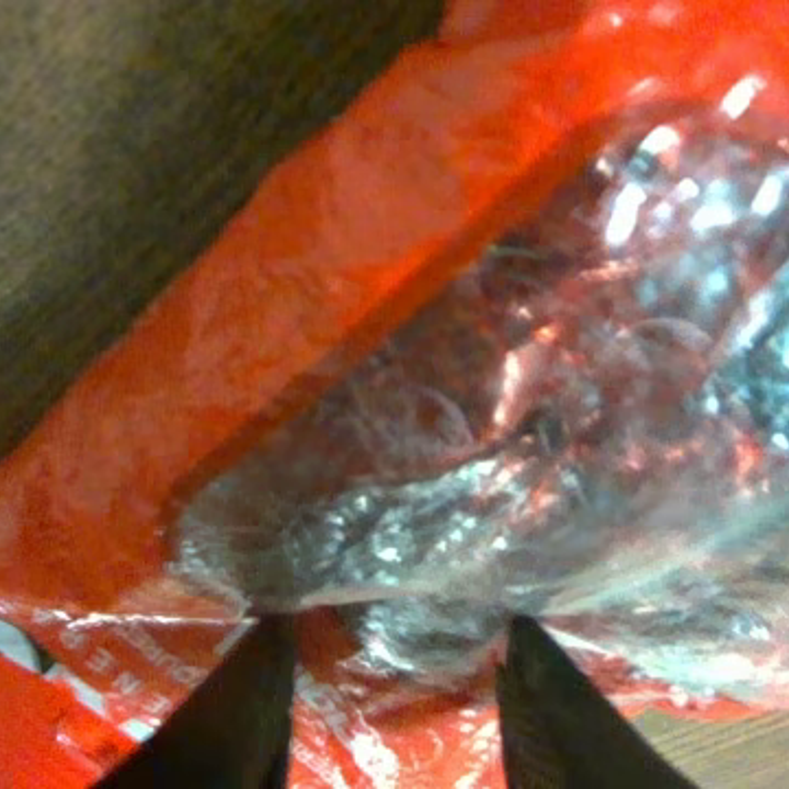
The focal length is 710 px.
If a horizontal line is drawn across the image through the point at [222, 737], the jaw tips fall above it.
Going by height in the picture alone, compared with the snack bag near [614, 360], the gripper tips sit lower.
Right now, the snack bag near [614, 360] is 0.051 meters from the gripper tips.
